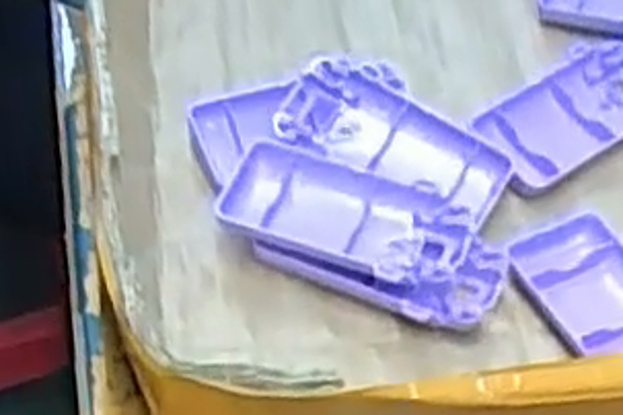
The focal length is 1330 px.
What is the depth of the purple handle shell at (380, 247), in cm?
51.6
